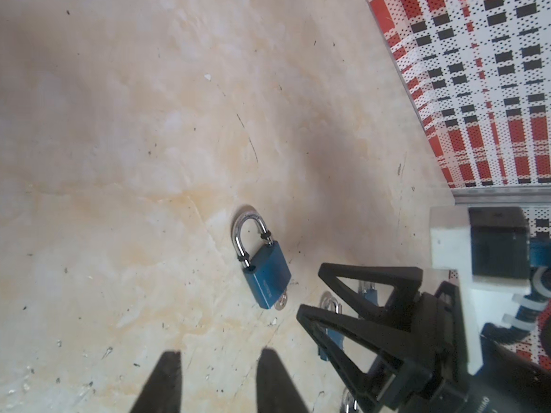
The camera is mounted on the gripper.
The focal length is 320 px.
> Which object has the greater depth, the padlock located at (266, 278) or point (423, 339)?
padlock located at (266, 278)
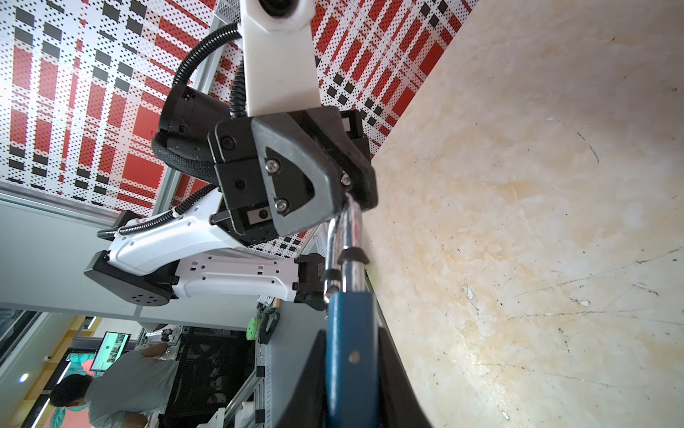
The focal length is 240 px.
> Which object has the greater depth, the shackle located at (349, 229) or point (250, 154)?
point (250, 154)
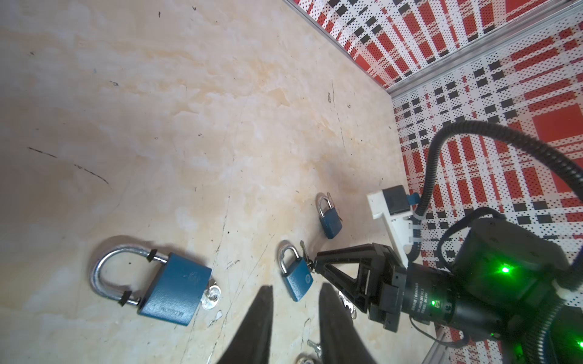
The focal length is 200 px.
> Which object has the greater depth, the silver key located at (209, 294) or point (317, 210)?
point (317, 210)
